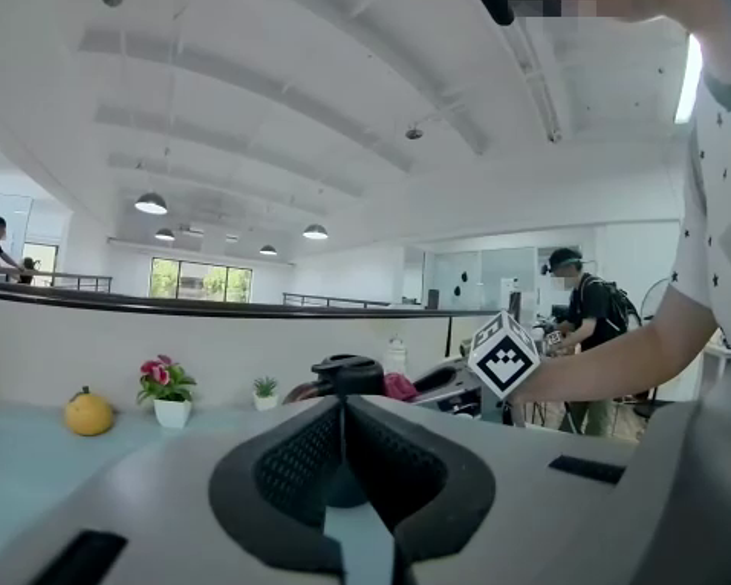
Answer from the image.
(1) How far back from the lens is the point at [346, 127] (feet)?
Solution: The camera sees the point at [346, 127] at a depth of 10.4 feet.
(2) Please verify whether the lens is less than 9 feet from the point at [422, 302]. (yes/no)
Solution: no
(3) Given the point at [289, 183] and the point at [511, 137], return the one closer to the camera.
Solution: When the point at [289, 183] and the point at [511, 137] are compared by distance to the camera, the closer is the point at [511, 137].
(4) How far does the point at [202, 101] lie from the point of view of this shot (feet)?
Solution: Measured from the camera, the point at [202, 101] is 7.3 feet away.
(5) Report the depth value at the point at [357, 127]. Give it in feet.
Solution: The estimated depth of the point at [357, 127] from the camera is 10.8 feet.
